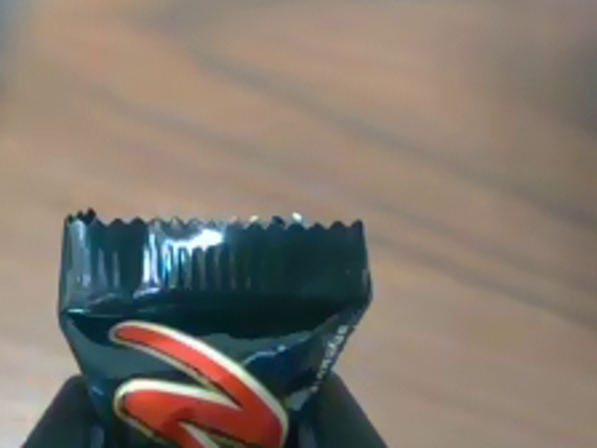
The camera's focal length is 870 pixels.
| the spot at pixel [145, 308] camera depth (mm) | 69 |
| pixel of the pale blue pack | Pale blue pack not found. |
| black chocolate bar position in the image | [211, 316] |
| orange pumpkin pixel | Not in this picture. |
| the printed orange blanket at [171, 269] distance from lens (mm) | No printed orange blanket visible. |
